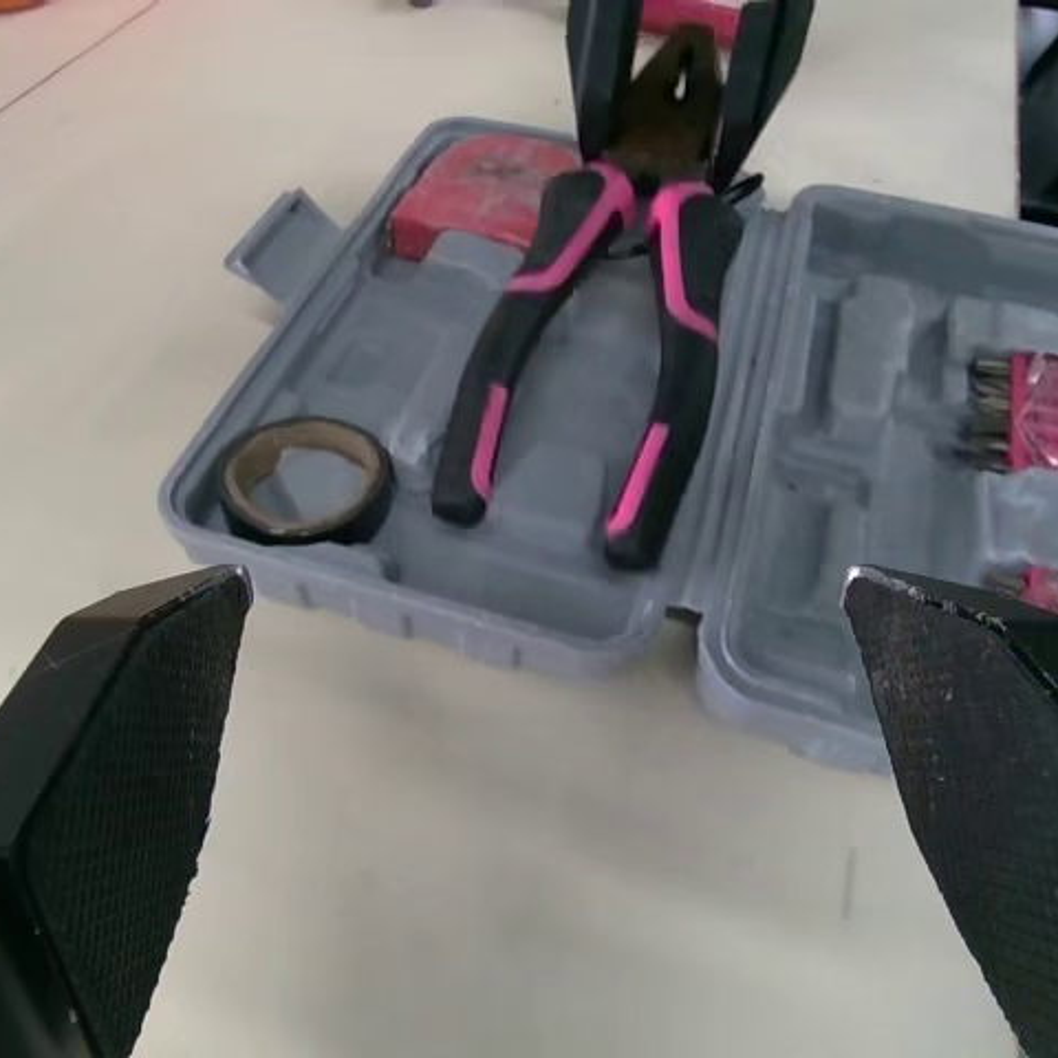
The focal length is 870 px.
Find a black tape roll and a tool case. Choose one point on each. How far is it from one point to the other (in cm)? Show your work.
Black tape roll: at (250, 461), depth ≈ 21.8 cm
Tool case: at (860, 307), depth ≈ 25.2 cm
Offset in the image plane ≈ 17.7 cm
Depth offset = 25.2 − 21.8 = 3.4 cm
Straight-line distance = √(offset in the image plane² + depth offset²) = √(17.7² + 3.4²) = 18.0 cm
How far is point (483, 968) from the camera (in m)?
0.157
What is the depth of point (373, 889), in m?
0.165
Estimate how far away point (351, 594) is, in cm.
19.0
